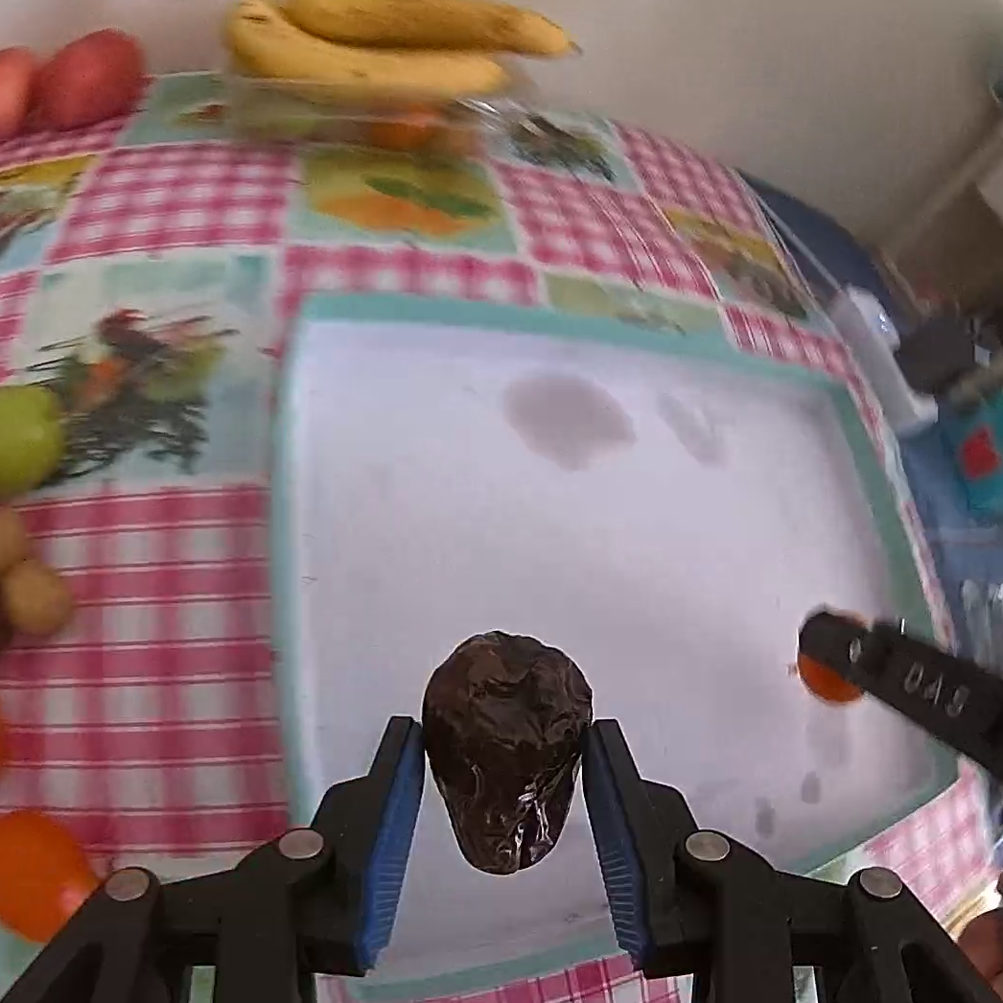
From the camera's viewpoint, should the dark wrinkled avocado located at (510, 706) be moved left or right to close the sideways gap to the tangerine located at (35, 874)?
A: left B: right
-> A
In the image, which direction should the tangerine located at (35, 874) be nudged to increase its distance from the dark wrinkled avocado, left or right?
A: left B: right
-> A
